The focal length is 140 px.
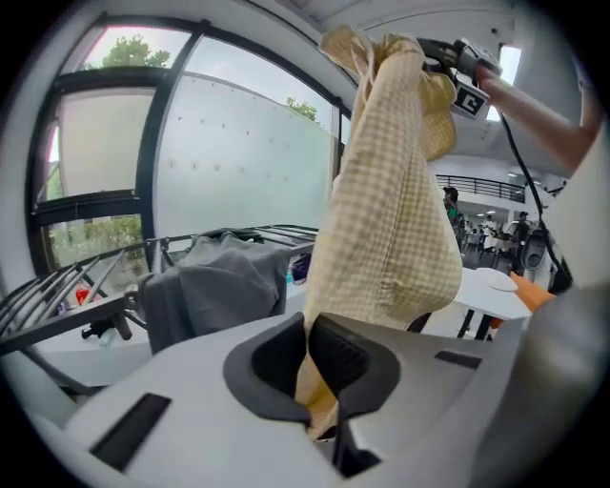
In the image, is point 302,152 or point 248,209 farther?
point 302,152

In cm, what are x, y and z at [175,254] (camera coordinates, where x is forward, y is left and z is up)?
(74.6, 83.1, -6.2)

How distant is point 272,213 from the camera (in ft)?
3.925

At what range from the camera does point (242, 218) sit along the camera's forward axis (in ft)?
3.362

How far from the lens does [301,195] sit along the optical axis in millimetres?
1377

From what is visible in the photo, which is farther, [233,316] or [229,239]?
[229,239]

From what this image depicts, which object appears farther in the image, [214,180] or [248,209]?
[248,209]

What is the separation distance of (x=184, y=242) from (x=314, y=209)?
1220 mm

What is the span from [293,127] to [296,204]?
2.451ft

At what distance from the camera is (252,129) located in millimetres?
895

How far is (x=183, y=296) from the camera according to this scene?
14.4cm

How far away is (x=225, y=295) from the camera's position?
0.177 metres

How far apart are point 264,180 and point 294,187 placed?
32.1cm

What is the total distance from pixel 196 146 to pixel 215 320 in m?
1.067

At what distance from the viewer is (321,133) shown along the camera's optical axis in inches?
54.28

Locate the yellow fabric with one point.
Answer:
(392,219)

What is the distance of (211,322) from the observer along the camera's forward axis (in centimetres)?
14.9

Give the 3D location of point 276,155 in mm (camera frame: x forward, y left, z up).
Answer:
(1099, 238, 752)
